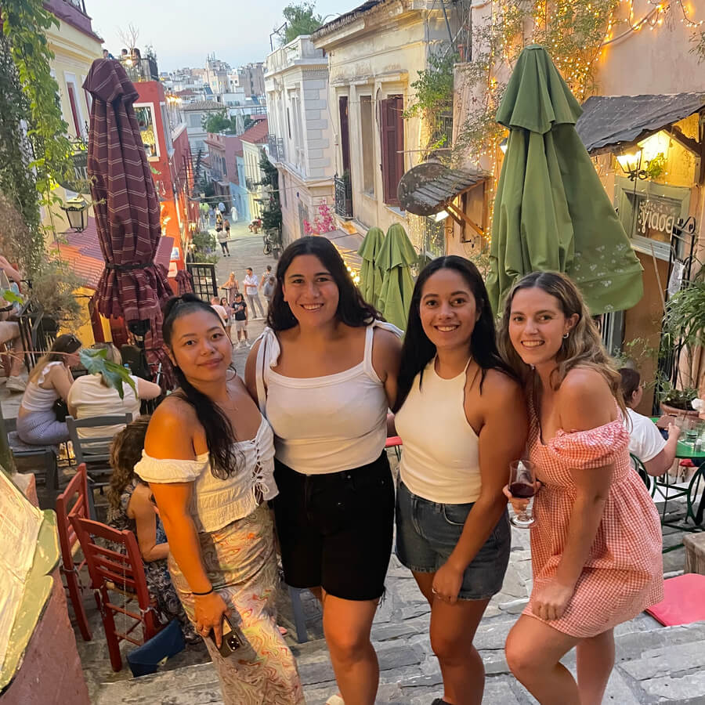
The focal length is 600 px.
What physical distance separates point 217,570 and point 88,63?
12864mm

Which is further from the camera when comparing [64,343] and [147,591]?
[64,343]

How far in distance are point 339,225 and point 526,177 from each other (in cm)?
1244

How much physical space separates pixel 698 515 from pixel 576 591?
8.20 ft

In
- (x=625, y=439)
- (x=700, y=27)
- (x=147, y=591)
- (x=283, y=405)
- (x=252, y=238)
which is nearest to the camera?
(x=625, y=439)

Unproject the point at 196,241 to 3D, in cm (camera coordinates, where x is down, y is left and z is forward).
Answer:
(-457, 645, 2470)

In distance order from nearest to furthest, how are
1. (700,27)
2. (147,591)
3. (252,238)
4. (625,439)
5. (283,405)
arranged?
(625,439) < (283,405) < (147,591) < (700,27) < (252,238)

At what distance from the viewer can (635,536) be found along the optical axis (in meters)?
1.68

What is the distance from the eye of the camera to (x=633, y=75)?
4.82 metres

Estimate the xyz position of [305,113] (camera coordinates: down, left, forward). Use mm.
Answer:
(-6522, 1274, 16375)

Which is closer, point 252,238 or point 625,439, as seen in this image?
point 625,439

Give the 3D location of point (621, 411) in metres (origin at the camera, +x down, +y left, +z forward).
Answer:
(0.17, -0.78, 1.73)

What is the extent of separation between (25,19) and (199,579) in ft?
19.6

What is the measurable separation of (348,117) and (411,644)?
12.7 meters

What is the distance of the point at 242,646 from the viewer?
6.28 feet

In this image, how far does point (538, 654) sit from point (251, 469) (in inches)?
38.8

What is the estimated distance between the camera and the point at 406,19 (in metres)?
9.16

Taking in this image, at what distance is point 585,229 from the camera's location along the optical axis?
364cm

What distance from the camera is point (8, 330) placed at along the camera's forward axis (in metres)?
4.69

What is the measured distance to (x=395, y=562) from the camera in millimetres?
3799

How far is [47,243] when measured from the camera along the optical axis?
7812 millimetres

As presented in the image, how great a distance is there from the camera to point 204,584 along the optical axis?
184 centimetres

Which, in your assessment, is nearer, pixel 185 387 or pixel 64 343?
pixel 185 387
